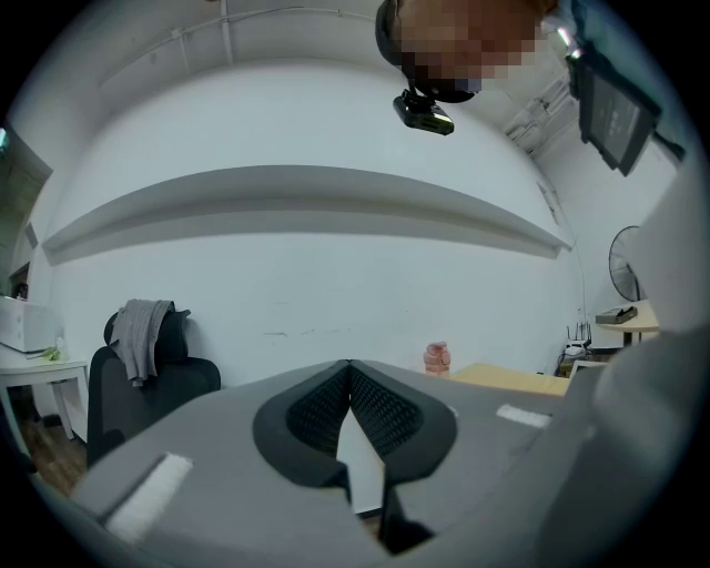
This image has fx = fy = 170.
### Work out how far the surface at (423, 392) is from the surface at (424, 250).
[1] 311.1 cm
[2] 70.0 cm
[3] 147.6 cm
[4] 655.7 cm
2

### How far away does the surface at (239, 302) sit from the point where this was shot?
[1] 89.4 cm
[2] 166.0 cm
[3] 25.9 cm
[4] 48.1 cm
4

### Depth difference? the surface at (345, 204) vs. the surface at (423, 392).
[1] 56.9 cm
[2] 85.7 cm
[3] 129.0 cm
1

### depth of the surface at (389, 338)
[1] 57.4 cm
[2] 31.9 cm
1

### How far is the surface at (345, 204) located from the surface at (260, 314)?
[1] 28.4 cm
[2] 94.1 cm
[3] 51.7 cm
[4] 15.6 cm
3

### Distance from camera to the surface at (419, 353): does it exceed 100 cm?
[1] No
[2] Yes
1

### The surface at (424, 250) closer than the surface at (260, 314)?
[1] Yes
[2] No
2

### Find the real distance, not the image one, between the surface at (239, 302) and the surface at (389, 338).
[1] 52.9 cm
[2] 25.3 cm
1

